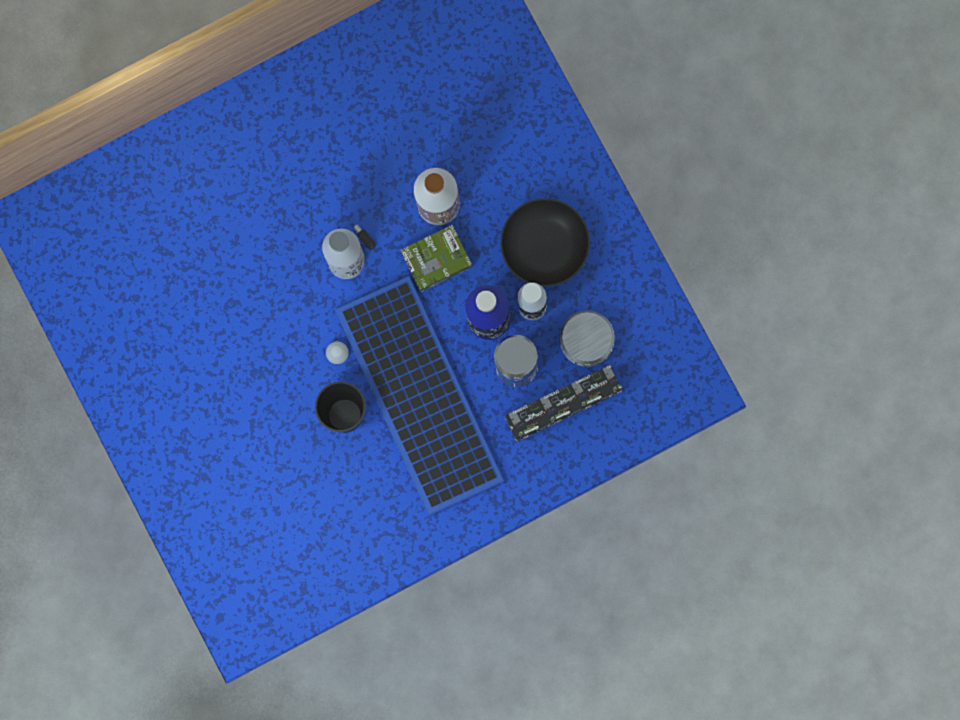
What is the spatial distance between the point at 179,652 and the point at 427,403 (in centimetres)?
92.4

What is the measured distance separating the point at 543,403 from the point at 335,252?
401 millimetres

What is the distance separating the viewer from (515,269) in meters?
5.101

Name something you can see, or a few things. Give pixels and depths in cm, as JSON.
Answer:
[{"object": "can", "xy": [587, 338], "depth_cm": 507.0}, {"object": "cup", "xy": [340, 407], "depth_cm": 509.7}]

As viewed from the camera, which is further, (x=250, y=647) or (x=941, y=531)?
(x=941, y=531)

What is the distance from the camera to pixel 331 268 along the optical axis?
16.656 ft

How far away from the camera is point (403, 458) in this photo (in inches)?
199.75

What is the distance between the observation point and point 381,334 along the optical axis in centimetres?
509.8

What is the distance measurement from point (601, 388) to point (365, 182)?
1.651ft

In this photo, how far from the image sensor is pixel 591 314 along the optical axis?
507.6 centimetres

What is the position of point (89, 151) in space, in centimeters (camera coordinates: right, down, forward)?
(-62.0, -33.1, 516.4)

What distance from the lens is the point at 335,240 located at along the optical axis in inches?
195.13

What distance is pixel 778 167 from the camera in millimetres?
5848

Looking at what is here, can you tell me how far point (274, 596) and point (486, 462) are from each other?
0.390 meters

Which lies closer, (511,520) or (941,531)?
(511,520)

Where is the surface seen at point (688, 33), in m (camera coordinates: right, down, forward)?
(0.378, -0.591, 5.887)

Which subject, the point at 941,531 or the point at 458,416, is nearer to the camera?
the point at 458,416

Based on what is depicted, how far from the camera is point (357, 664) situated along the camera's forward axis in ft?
18.840
